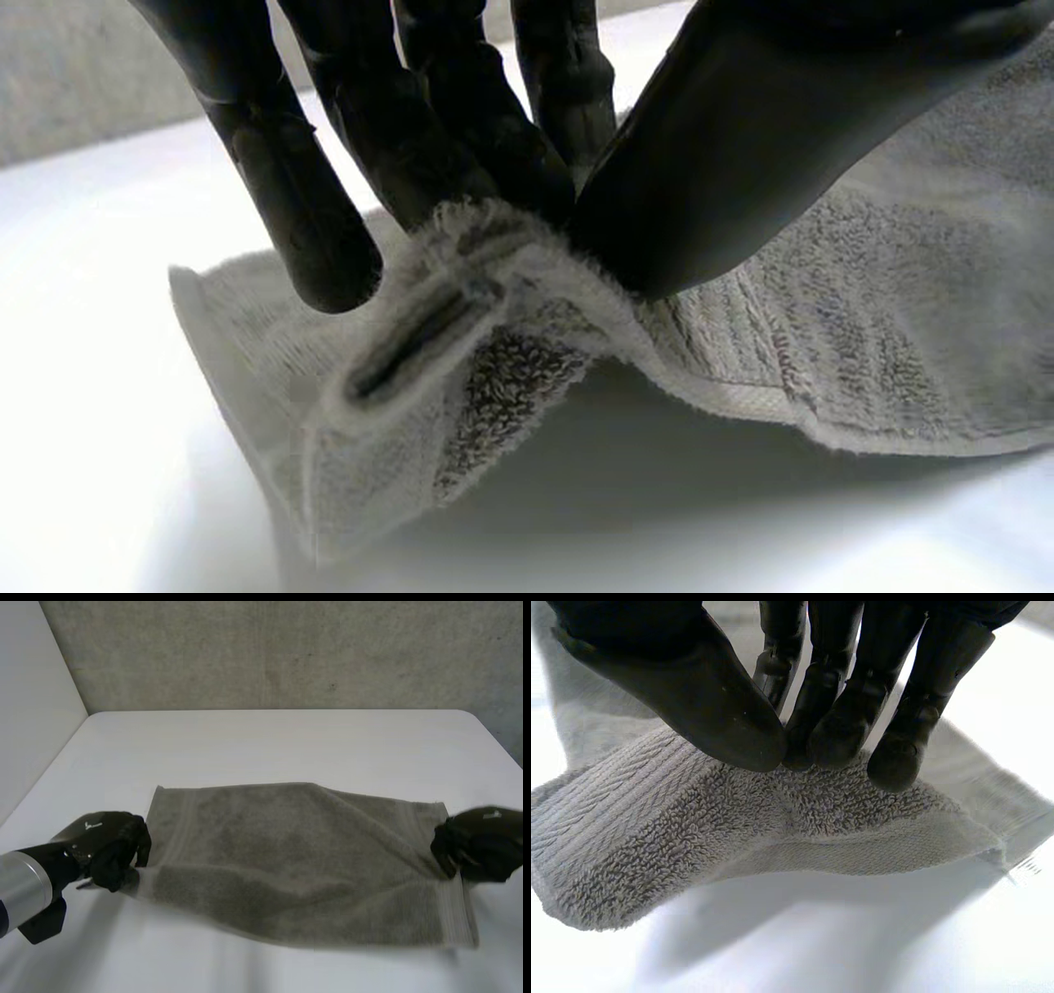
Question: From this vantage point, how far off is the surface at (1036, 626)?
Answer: approximately 20.2 in

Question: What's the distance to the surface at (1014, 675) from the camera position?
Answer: approximately 17.3 in

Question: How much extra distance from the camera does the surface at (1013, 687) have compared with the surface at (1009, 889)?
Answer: approximately 7.6 in

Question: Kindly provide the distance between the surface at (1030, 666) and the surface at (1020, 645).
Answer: approximately 2.1 in

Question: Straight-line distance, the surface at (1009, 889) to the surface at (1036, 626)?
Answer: approximately 19.8 in

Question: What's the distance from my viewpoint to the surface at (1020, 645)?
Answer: approximately 19.2 in

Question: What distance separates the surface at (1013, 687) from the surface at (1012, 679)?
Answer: approximately 0.8 in

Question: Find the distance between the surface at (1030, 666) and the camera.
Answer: approximately 18.0 in

